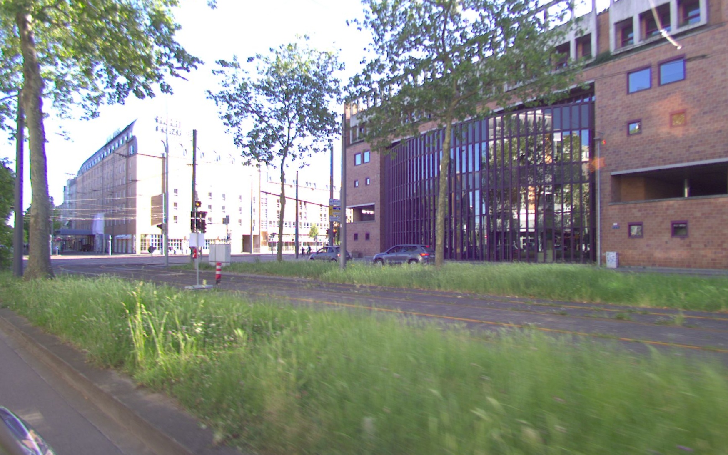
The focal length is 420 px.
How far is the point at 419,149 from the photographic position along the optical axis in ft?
129

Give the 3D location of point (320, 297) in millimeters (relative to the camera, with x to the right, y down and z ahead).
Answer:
(-1167, 1837, 11147)

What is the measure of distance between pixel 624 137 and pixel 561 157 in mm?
4047

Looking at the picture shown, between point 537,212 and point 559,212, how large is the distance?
1474 millimetres

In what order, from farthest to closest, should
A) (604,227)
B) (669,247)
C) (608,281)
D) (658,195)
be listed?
1. (658,195)
2. (604,227)
3. (669,247)
4. (608,281)

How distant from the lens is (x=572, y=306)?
361 inches

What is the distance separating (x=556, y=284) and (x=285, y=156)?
57.0 ft

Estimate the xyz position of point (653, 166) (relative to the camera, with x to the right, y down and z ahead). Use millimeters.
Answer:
(18391, -3777, 26539)

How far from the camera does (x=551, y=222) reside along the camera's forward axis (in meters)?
33.3

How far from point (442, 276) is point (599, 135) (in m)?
22.2

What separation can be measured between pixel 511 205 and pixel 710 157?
12.1 meters

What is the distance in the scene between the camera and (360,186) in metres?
51.8

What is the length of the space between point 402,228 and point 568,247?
1584 cm

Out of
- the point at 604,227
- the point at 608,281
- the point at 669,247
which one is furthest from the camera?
the point at 604,227

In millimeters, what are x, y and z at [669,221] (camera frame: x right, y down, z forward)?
(18870, -342, 25727)

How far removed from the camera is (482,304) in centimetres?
988

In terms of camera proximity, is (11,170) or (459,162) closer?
(11,170)

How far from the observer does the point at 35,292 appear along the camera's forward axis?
9843 mm

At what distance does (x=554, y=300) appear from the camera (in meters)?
10.3

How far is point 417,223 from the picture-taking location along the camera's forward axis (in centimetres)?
4757

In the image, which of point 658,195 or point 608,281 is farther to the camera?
point 658,195

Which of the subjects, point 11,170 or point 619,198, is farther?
point 619,198

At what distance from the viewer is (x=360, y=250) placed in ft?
170
